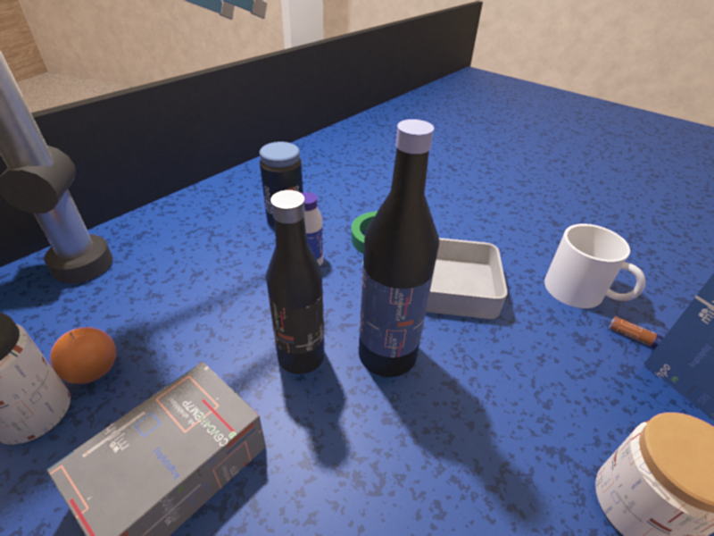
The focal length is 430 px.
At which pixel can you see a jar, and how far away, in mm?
[279,172], 673 mm

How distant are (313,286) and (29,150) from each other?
0.394 metres

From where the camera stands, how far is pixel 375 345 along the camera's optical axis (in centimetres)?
49.7

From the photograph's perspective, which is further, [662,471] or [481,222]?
[481,222]

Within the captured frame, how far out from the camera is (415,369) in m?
0.538

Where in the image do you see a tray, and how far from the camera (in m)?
(468, 277), 0.668 m

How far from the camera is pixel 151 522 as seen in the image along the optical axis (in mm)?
360

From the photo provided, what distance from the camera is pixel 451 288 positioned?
64.8cm

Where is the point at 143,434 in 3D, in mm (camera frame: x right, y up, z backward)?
(-198, -154, -398)

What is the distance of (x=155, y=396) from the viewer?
16.85 inches

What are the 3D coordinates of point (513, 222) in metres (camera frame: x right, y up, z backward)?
(0.288, 0.083, -0.790)

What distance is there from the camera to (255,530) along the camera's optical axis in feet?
1.304

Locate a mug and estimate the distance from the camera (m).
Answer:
[587, 272], 0.589 m

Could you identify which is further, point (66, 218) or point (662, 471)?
point (66, 218)

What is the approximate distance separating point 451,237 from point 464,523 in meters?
0.457

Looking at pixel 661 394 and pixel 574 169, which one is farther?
pixel 574 169

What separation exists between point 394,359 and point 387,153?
0.609m

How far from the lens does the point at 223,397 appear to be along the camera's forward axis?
16.89 inches

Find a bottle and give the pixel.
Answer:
(294, 288)

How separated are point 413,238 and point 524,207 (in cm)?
51.5

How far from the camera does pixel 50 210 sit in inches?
21.95
